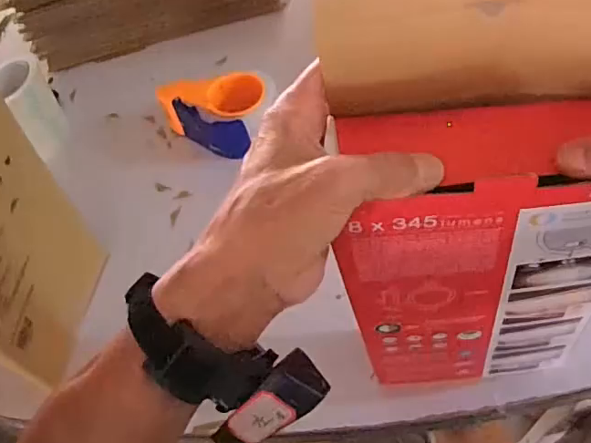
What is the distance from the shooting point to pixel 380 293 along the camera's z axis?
14.14 inches

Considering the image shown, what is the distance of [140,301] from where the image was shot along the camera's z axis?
10.94 inches

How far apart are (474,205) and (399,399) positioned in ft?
1.019

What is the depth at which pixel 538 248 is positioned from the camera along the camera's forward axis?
0.986 feet

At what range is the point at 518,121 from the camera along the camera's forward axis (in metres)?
0.283

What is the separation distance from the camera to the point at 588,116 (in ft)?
0.891

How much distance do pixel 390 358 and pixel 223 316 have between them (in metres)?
0.230

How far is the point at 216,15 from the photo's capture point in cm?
86.8

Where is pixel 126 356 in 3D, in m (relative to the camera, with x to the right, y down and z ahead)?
(-0.088, 0.070, 0.271)

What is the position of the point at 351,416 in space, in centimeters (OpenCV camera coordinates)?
(4.3, 18.9, 52.1)

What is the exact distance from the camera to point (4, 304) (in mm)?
491

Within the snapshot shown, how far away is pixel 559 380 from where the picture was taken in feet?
1.630

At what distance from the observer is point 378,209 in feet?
0.909

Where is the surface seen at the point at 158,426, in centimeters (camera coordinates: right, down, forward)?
(-7.6, 10.7, 27.4)
